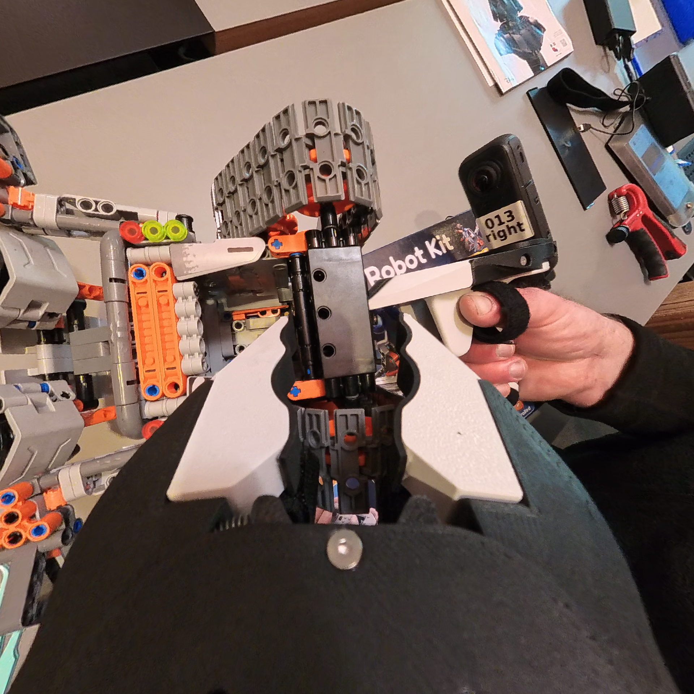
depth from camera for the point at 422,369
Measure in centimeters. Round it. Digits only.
10
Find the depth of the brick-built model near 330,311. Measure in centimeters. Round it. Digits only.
13
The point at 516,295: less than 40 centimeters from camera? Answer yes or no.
Yes.
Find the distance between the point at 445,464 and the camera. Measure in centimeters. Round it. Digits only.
7
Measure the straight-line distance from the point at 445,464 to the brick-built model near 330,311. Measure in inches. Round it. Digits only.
3
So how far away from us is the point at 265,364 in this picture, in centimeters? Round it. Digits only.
10
